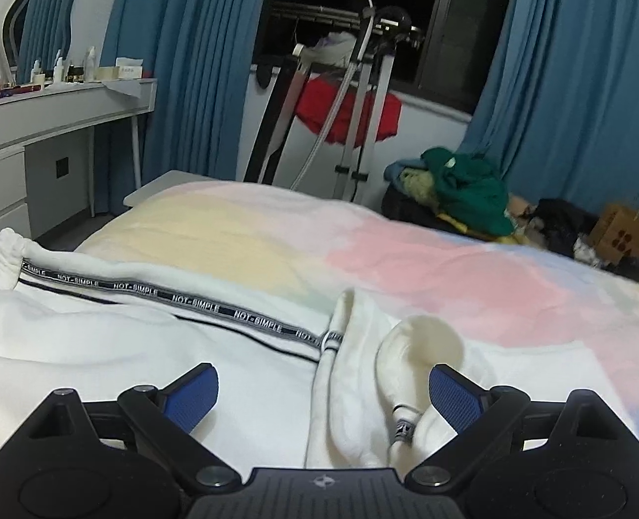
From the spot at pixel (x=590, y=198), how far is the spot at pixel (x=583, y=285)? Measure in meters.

1.60

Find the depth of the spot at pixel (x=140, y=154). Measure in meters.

1.85

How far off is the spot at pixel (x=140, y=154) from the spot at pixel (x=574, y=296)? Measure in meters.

2.06

